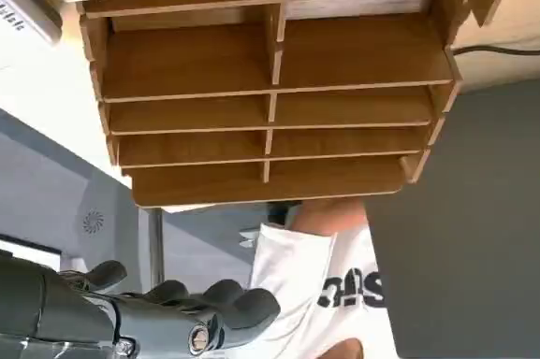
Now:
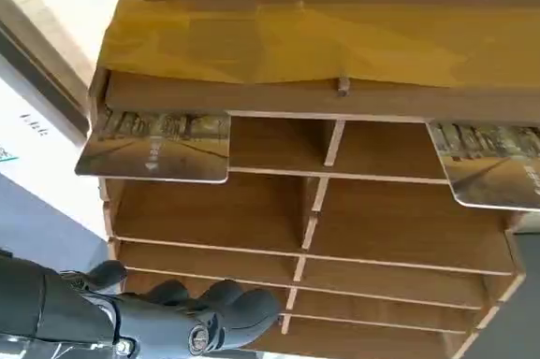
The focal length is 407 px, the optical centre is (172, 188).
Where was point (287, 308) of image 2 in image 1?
[266, 153]
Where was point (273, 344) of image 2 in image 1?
[257, 193]
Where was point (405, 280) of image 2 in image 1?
[364, 107]
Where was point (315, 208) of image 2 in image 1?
[279, 38]
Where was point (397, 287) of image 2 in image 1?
[358, 114]
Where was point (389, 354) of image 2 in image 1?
[358, 185]
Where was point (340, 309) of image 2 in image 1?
[312, 147]
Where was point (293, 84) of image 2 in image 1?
out of view
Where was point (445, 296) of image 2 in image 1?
[399, 115]
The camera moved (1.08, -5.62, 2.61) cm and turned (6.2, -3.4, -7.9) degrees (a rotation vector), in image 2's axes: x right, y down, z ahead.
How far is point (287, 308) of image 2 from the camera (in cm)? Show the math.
Match in image 1: (266, 153)
Lens distortion: small
Corrected for the turn = (266, 153) rotated by (-6.2, 3.4, 7.9) degrees = (293, 212)
Parallax in y = 212 - 308 = -96 px
Pixels from centre = 212 - 188 = 24 px
Depth = (focal length * move down - pixels from centre * move ahead) / parallax = (407 * (-5.62) - 24 * 2.61) / (-96) = (-2287.34 - 62.64) / (-96) = -2349.98 / (-96) = 24.5 cm
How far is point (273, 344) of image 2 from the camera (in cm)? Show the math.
Match in image 1: (257, 193)
Lens distortion: small
Corrected for the turn = (257, 193) rotated by (-6.2, 3.4, 7.9) degrees = (279, 251)
Parallax in y = 251 - 344 = -93 px
Pixels from centre = 251 - 188 = 63 px
Depth = (focal length * move down - pixels from centre * move ahead) / parallax = (407 * (-5.62) - 63 * 2.61) / (-93) = (-2287.34 - 164.43) / (-93) = -2451.77 / (-93) = 26.4 cm
